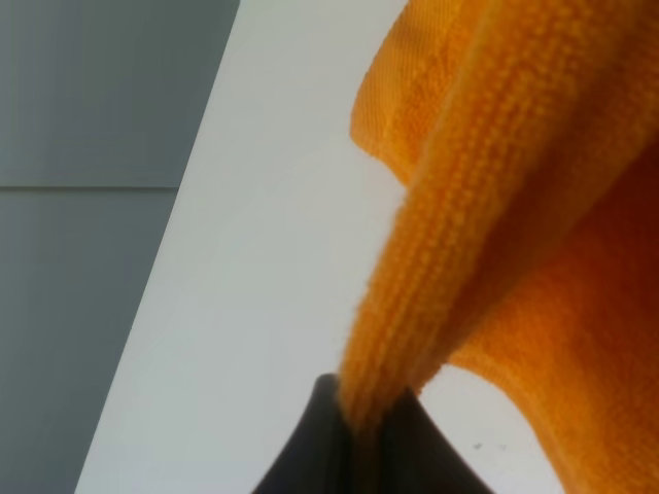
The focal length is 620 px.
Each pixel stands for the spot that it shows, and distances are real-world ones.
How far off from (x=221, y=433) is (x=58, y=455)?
0.432 metres

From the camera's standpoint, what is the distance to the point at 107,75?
411 millimetres

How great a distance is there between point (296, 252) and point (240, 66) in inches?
3.19

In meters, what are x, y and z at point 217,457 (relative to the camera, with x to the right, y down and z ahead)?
(-0.051, 0.098, 0.287)

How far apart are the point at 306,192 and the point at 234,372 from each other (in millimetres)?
90

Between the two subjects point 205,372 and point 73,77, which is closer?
point 205,372

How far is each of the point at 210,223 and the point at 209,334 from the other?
51mm

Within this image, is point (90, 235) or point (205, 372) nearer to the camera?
point (205, 372)

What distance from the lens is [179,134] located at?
46.7 cm

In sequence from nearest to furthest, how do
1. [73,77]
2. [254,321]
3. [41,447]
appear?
[254,321], [73,77], [41,447]

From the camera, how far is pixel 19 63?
38.5 cm

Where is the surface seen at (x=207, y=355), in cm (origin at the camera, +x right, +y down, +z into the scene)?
(-5.6, 5.1, 28.7)

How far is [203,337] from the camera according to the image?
0.950 feet

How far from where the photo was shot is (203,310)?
0.288m

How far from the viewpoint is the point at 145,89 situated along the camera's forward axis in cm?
42.9

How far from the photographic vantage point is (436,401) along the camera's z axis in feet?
0.673

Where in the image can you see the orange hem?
[484, 196]

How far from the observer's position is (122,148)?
452 mm
